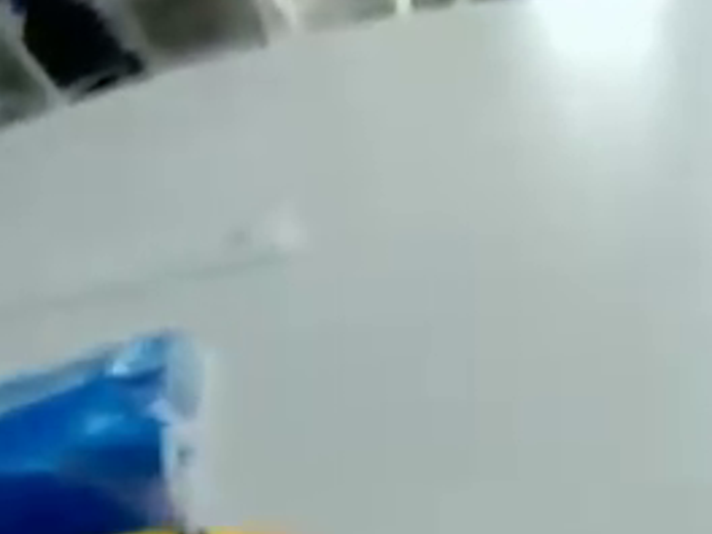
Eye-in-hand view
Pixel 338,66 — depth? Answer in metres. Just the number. 0.714
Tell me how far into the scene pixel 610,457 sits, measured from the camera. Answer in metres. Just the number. 0.237
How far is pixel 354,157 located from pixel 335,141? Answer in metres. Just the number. 0.043
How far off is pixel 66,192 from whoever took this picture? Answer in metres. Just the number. 0.563
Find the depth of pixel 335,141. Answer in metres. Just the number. 0.532
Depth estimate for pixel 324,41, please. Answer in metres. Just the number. 0.820
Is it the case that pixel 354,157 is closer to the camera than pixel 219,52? yes
